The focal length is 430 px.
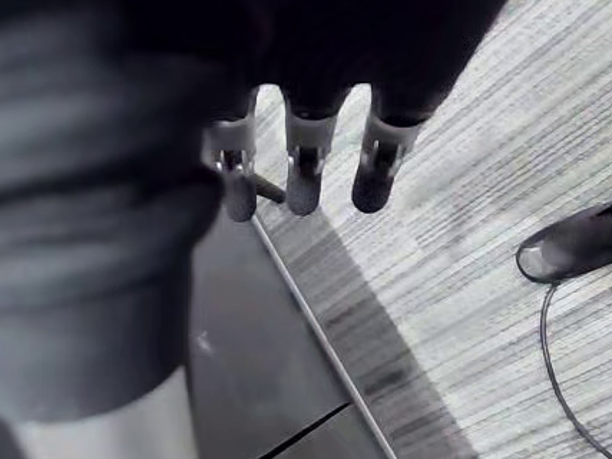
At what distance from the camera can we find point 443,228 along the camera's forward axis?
566 mm

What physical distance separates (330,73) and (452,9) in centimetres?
2.3

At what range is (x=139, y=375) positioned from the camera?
61 millimetres

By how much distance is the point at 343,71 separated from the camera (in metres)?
0.086

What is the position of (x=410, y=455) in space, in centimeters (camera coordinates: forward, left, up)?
(57.3, -14.2, -30.6)

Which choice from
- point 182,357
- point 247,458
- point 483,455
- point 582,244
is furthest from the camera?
point 483,455

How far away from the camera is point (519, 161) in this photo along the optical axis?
0.529 m

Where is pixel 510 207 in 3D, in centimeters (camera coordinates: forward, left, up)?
(53.2, -24.6, 2.6)

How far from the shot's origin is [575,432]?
493mm

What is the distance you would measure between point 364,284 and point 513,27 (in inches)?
14.21

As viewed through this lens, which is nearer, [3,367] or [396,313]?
[3,367]

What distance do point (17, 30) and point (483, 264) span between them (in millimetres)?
567

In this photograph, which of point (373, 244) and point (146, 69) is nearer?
point (146, 69)

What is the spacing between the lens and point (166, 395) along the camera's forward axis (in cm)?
6.6

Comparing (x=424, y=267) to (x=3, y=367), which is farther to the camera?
(x=424, y=267)

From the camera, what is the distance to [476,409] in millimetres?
541

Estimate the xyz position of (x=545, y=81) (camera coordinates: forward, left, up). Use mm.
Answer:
(520, -275, 170)

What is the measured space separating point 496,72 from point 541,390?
383 mm

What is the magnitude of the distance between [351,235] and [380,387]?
8.56 inches

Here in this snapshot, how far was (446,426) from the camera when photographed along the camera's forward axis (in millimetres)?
555

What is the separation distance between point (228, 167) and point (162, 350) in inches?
3.62

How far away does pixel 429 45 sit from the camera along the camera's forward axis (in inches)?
3.20

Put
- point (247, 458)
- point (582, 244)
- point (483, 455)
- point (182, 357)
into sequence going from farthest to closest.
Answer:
point (483, 455)
point (582, 244)
point (247, 458)
point (182, 357)
